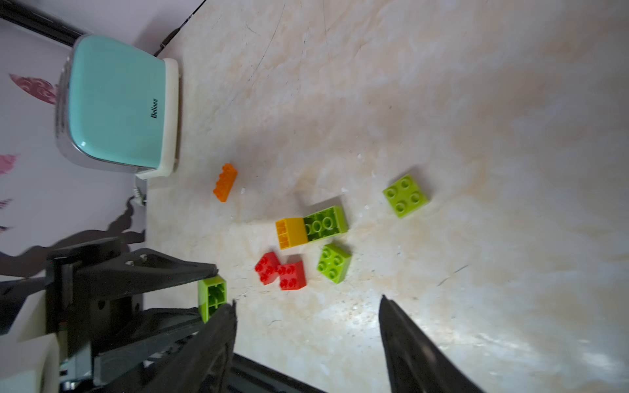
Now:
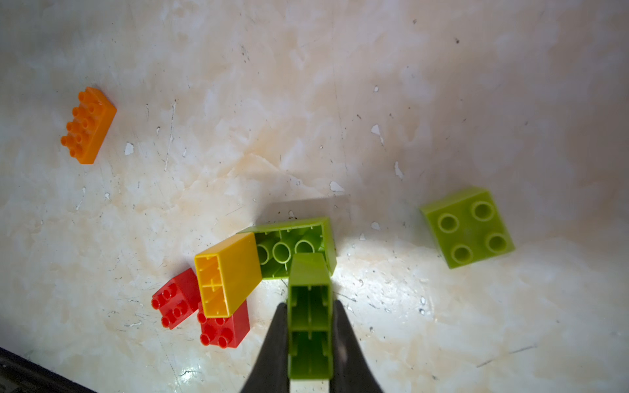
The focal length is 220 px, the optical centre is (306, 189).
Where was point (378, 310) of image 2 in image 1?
[375, 258]
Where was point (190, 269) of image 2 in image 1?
[273, 251]
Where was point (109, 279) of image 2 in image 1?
[231, 267]
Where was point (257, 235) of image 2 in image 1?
[304, 219]
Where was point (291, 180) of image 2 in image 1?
[321, 191]
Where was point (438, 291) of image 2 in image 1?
[406, 240]
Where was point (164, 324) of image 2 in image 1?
[261, 281]
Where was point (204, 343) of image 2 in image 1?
[282, 288]
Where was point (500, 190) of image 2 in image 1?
[426, 174]
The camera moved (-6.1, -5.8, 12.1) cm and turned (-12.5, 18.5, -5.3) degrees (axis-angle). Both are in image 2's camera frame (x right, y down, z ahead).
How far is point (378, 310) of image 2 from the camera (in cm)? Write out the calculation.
Match in image 1: (375, 258)
Lens distortion: small, but non-square pixels can throw off triangulation
Depth ≈ 15.1 cm
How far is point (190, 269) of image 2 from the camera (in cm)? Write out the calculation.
Match in image 1: (273, 251)
Lens distortion: small
Without the rotation = (273, 251) rotated by (12.5, -18.5, 5.3) degrees = (192, 198)
Disparity in y = 198 - 269 = -71 px
Pixels from centre = 198 - 189 = 9 px
Depth = (focal length × move down - pixels from centre × move ahead) / disparity = (220 × (-5.8) - 9 × 12.1) / (-71) = (-1276 - 108.9) / (-71) = -1384.9 / (-71) = 19.5 cm
